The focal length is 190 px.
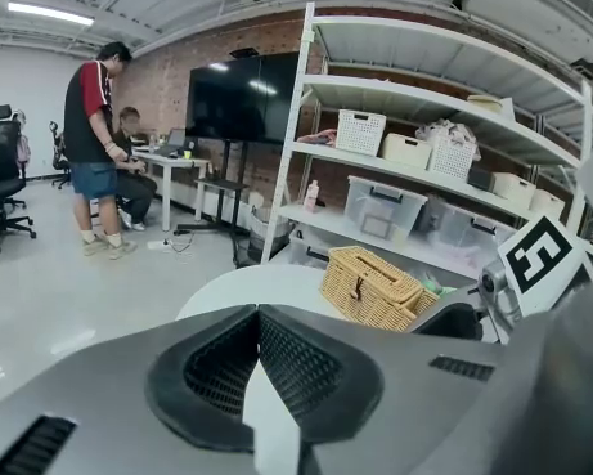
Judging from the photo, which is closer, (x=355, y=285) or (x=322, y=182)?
(x=355, y=285)

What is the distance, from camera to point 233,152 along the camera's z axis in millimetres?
1904

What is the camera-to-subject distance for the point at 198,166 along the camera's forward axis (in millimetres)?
2017

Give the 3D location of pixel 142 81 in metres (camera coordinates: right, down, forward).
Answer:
(-2.546, -2.644, 1.997)

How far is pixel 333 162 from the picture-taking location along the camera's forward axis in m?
1.69

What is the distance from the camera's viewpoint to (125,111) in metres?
1.10

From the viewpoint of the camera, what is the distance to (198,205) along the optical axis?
2151mm

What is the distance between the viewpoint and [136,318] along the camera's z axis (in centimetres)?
86.0

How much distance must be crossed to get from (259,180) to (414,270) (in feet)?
5.34

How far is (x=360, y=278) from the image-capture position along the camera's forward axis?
0.37 m

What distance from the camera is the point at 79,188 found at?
31.93 inches

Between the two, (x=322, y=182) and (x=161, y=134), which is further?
(x=161, y=134)

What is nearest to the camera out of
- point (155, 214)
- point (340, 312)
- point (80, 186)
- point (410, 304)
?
point (410, 304)

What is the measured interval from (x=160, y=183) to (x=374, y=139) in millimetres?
2889

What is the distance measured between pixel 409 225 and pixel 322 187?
94.1 cm

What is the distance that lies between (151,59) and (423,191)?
425.5 centimetres

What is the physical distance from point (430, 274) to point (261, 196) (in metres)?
1.65

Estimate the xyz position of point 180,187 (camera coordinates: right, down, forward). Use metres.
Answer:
(-1.601, -0.682, 2.320)

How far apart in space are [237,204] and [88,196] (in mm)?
1284

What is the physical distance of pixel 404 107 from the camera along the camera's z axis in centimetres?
106.3

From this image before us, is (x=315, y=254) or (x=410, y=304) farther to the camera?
(x=315, y=254)

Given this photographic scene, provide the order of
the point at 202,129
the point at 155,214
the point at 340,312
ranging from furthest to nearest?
the point at 155,214 > the point at 202,129 > the point at 340,312

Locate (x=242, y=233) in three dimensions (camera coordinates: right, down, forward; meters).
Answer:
(-0.608, -0.037, 2.134)
